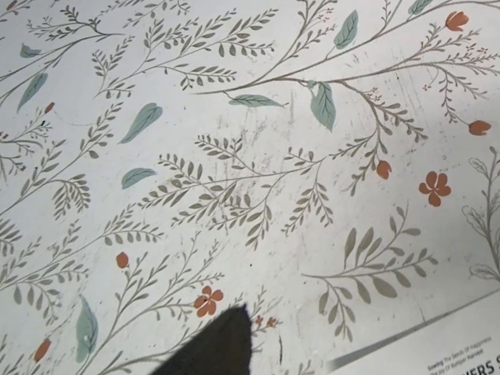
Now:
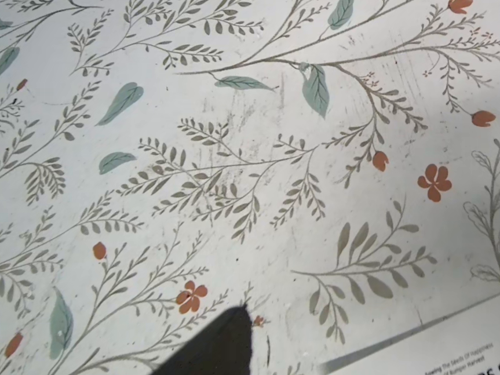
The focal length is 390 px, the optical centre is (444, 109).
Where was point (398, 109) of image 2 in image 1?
[400, 121]
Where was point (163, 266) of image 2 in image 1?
[181, 273]
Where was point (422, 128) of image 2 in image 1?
[422, 138]
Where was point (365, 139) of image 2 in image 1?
[370, 150]
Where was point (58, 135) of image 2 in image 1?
[84, 154]
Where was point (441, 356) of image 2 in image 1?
[442, 350]
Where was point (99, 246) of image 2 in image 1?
[122, 256]
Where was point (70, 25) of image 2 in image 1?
[95, 52]
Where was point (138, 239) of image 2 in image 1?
[158, 248]
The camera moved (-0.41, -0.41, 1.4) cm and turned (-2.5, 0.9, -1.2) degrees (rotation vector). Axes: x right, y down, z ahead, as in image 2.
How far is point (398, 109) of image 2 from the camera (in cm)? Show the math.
Match in image 1: (400, 121)
Lens distortion: small
With the camera's turn undone = (400, 121) rotated by (2.5, -0.9, 1.2) degrees = (394, 103)
Shift in y = 103 - 109 = -6 px, too small to triangulate
Estimated depth: about 21.2 cm
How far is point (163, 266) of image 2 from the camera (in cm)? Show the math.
Match in image 1: (181, 273)
Lens distortion: small, but non-square pixels can throw off triangulation
Estimated depth: about 19.3 cm
